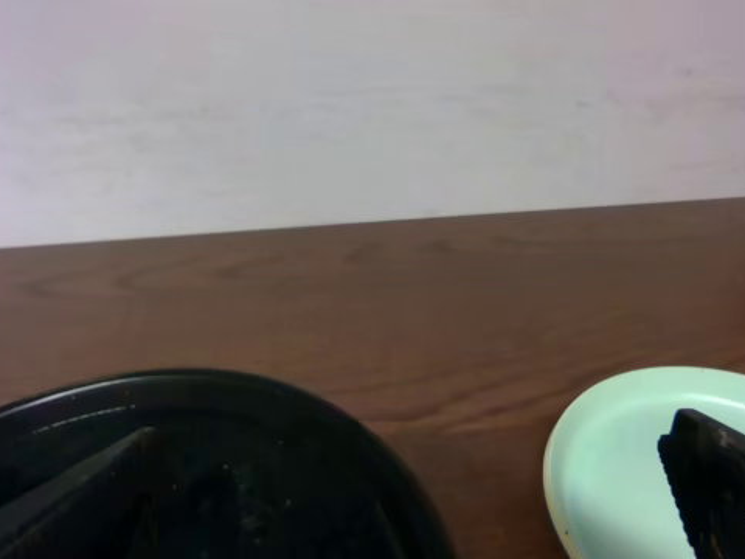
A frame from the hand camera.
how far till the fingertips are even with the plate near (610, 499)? 12.9 cm
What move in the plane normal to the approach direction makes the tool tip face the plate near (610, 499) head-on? right by 11.3 cm / down by 15.5 cm
